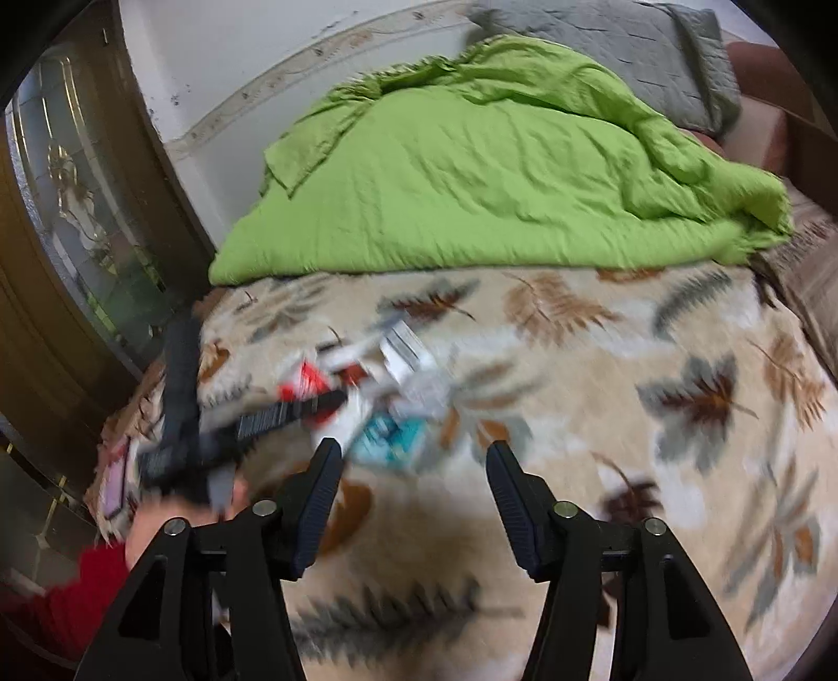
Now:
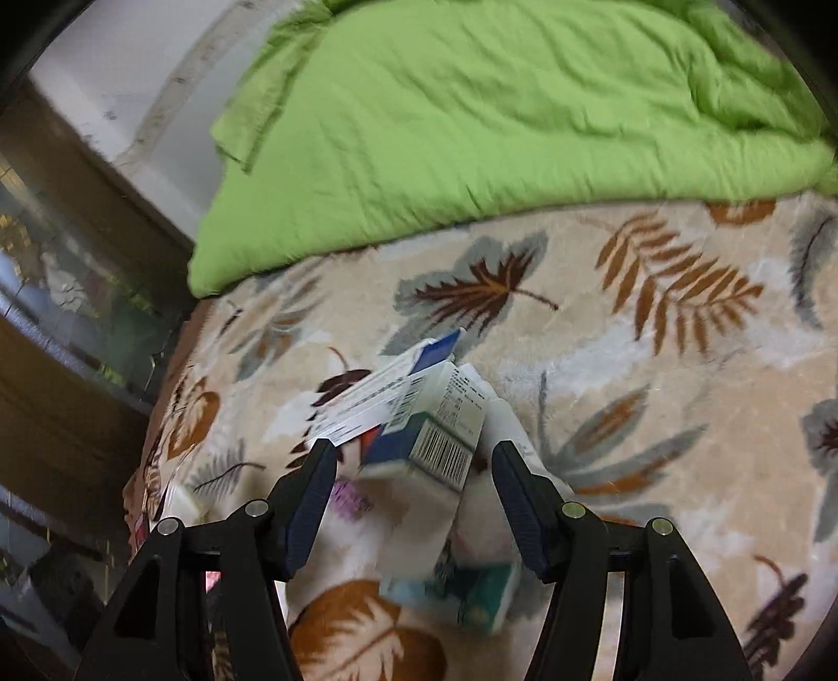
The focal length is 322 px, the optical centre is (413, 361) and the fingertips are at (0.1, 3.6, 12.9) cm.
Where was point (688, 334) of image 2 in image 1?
[551, 335]
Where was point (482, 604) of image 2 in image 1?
[401, 445]
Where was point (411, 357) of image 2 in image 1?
[381, 335]
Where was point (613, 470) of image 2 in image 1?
[489, 396]
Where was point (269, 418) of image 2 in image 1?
[277, 362]
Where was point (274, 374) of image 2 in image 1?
[287, 336]
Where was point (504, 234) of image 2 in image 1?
[454, 278]
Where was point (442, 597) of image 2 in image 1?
[377, 442]
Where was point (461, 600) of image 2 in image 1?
[388, 444]
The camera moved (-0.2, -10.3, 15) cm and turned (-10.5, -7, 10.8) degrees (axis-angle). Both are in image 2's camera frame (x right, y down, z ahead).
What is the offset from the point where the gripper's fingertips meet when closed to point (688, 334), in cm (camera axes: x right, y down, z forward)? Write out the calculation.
Match in image 1: (551, 335)
Lens distortion: too large to triangulate
Depth ≈ 15.4 cm
Right of the camera ≈ 18.1 cm
Down from the camera ≈ -1.8 cm
From the fingertips = (right, down, depth) − fingertips = (18.1, -1.8, 15.4) − (0.1, 3.6, 12.9) = (18.0, -5.4, 2.5) cm
Would closing now pinch that exact spot? no
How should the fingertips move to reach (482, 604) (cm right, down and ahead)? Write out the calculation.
Match in image 1: (401, 445)
Lens distortion: too large to triangulate
Depth ≈ 12.7 cm
Right of the camera ≈ 3.5 cm
Down from the camera ≈ 12.4 cm
From the fingertips = (right, down, depth) − fingertips = (3.5, 12.4, 12.7) − (0.1, 3.6, 12.9) = (3.4, 8.8, -0.2) cm
Would closing now pinch that exact spot? no
